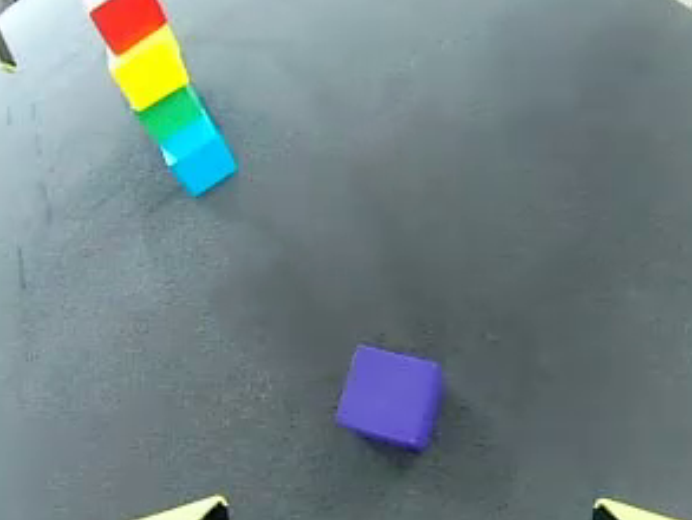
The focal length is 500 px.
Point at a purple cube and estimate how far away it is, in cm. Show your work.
Position in the image: (390, 398)
Endpoints: (345, 384), (441, 412)
Size in pixels = sqrt((441 - 345)^2 + (412 - 384)^2) = 100 px
Real size: about 3.5 cm
Distance from the camera = focal length * real size / size in pixels = 500 * 3.5 / 100 = 17.5 cm
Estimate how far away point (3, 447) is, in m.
0.214
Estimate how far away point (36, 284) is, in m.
0.250
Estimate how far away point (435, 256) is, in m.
0.223
